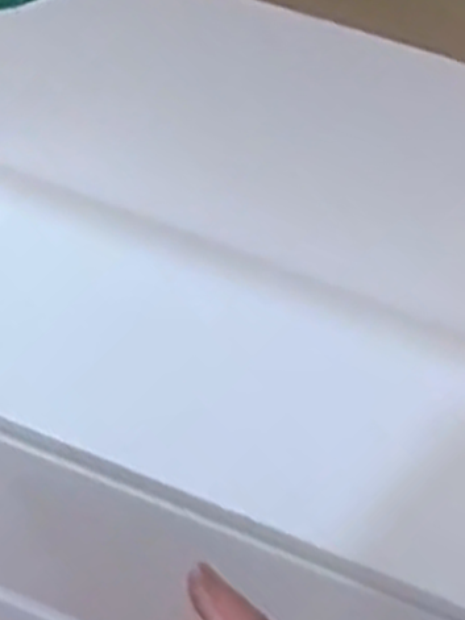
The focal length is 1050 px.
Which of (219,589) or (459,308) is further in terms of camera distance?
(459,308)

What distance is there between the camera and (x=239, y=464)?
67.8 cm

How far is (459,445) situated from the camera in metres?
0.685

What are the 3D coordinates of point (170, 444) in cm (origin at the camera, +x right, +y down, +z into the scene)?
(-4.0, 8.5, 68.5)

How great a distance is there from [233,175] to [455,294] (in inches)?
7.27

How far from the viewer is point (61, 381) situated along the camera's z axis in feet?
2.300

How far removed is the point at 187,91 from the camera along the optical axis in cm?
78.3

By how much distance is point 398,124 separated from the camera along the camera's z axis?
0.786m

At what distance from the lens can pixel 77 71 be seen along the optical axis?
764 millimetres

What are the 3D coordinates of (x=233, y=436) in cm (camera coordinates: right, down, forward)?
(0.0, 8.1, 69.4)

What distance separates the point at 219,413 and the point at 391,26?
410mm

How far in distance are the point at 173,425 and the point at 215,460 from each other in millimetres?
37

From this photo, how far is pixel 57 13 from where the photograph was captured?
741 millimetres

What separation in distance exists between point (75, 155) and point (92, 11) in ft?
0.363

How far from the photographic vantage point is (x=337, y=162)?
79.4 centimetres

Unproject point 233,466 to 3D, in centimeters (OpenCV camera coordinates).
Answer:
(0.0, 9.7, 67.7)

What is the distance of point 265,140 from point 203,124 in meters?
0.049

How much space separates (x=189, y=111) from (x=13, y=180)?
0.143 m

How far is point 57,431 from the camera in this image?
683 millimetres
